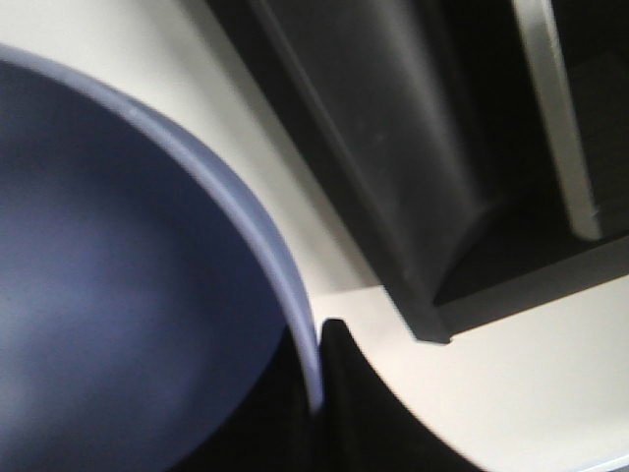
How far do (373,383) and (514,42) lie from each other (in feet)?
0.72

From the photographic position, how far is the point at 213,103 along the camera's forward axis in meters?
0.32

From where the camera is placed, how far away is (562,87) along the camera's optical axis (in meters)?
0.24

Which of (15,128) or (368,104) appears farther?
(368,104)

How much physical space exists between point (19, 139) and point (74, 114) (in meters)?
0.02

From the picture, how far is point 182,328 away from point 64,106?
2.72 inches

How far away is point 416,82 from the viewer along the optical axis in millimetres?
289

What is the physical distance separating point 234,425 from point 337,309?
0.37 metres

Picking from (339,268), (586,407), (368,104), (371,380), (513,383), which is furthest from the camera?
(586,407)

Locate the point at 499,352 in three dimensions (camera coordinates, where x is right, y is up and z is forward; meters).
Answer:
(0.179, -0.125, 0.478)

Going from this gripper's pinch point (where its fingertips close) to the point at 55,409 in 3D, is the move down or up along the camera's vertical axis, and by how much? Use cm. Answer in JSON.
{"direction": "down", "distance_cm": 2.4}

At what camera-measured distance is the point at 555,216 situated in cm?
33.0

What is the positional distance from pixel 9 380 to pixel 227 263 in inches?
3.15

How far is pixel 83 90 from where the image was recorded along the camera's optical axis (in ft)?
0.28

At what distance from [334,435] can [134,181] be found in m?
0.09

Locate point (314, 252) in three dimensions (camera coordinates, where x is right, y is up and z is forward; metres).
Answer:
(-0.003, -0.022, 0.399)

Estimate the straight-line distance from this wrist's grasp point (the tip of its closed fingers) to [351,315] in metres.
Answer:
0.34

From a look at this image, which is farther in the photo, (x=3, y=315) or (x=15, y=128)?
(x=3, y=315)

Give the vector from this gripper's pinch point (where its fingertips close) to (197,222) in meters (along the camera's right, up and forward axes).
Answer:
(-0.034, 0.033, 0.015)

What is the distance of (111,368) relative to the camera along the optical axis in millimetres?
146

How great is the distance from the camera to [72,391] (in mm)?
146

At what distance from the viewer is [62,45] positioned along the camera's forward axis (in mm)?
283

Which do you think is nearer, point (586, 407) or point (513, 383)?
point (513, 383)

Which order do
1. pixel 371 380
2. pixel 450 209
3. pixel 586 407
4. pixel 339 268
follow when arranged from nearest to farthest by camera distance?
pixel 371 380
pixel 450 209
pixel 339 268
pixel 586 407

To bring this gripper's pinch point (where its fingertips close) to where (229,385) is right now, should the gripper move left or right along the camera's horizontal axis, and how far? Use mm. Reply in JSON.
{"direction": "left", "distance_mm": 26}

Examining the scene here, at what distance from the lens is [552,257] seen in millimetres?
310

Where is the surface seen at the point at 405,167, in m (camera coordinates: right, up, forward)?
(0.055, 0.037, 0.304)
